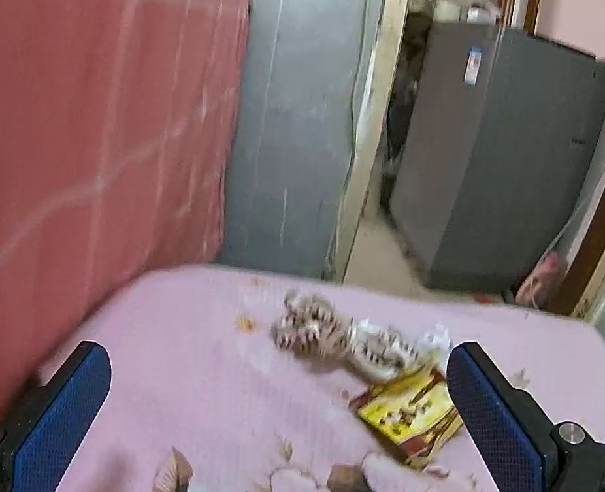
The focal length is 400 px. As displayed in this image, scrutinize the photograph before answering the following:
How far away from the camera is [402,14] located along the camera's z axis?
1.858ft

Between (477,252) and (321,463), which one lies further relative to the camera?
(477,252)

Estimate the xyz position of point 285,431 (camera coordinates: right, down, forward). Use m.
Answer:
(-0.008, 0.100, 0.199)

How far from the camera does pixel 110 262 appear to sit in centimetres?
26.2

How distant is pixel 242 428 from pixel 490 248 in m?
1.196

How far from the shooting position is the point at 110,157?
20.9 centimetres

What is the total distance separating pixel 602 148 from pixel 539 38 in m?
0.429

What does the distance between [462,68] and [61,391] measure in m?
1.268

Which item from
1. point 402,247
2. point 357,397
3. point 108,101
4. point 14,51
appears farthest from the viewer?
point 402,247

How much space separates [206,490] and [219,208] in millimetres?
473

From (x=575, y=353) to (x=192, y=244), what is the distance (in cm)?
45.1

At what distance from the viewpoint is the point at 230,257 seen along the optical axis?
0.770 m

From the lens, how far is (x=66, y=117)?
5.79 inches

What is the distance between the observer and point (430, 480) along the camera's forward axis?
7.06 inches

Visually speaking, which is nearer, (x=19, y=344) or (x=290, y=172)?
(x=19, y=344)

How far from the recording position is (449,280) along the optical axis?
1262mm

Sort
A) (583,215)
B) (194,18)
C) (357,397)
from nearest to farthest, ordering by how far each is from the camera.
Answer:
(357,397) → (194,18) → (583,215)

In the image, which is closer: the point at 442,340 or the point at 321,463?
the point at 321,463

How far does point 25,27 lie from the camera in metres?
0.096

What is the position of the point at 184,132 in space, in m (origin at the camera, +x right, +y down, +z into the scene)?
(-0.106, -0.102, 0.341)

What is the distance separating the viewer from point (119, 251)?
0.893 feet

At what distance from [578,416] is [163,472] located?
28.1cm

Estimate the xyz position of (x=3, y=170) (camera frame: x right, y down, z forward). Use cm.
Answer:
(-10.9, -2.7, 11.5)
